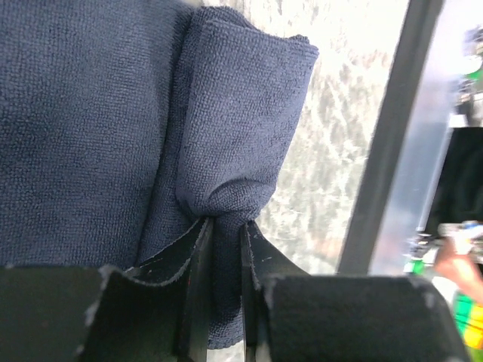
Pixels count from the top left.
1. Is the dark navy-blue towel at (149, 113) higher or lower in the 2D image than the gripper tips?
higher
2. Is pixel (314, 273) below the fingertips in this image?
yes
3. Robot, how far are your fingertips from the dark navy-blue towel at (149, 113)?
about 2.5 inches
